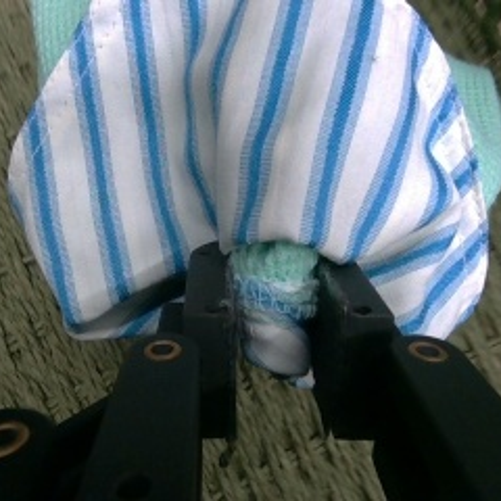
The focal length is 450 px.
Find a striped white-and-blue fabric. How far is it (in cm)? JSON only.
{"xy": [241, 122], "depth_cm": 8.5}
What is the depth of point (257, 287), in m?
0.091
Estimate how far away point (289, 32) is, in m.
0.083
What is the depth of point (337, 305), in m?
0.080
